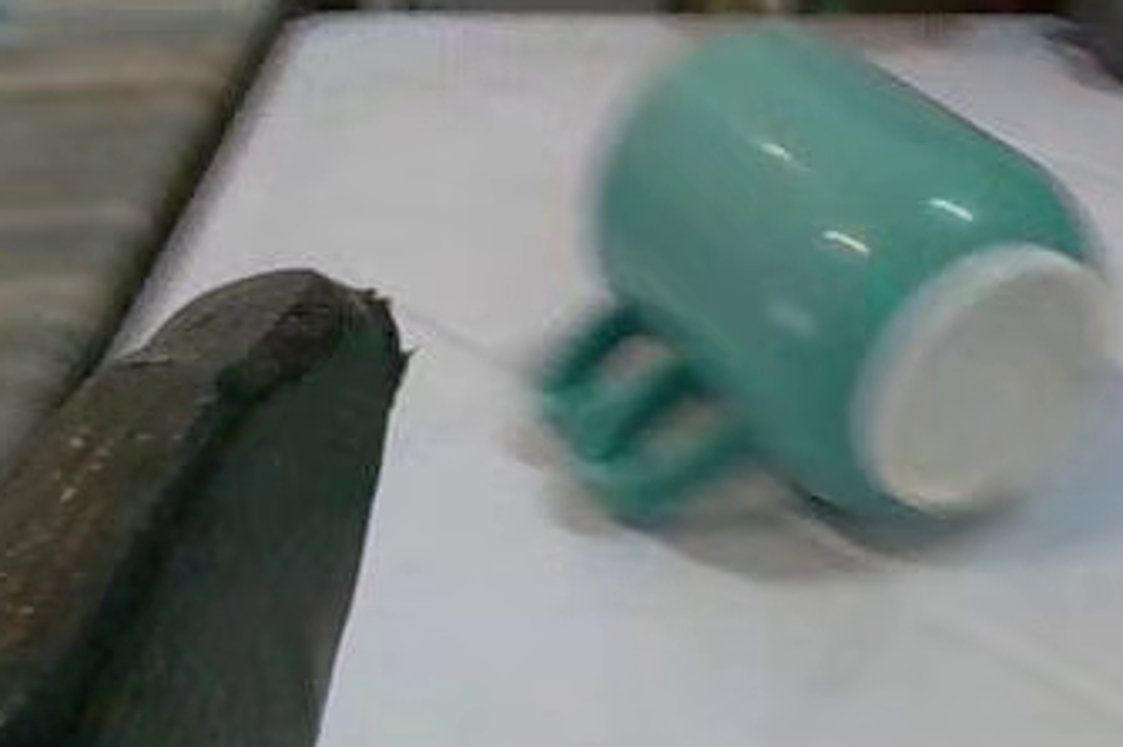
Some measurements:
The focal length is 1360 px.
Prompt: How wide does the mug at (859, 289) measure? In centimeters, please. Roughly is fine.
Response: Somewhere near 11 cm.

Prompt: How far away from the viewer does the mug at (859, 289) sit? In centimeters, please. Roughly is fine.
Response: The mug at (859, 289) sits about 24 cm away.

